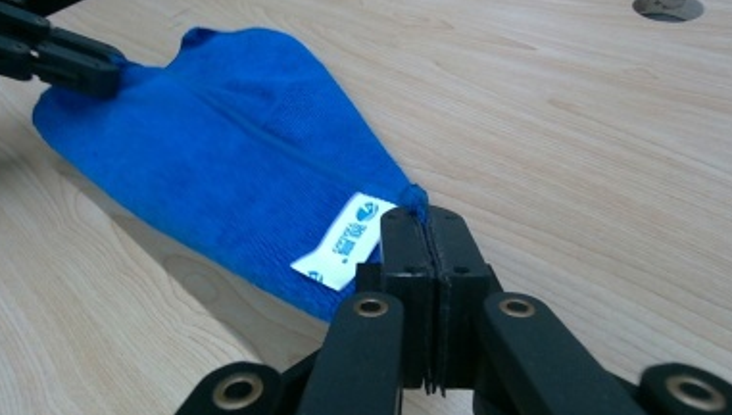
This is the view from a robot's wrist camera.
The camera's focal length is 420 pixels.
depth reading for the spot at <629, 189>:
8.6 inches
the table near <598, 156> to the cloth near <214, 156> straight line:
8.9 inches
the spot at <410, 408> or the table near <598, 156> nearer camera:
the spot at <410, 408>
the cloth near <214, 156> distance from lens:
10.0 inches
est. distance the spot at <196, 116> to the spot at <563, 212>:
9.1 inches
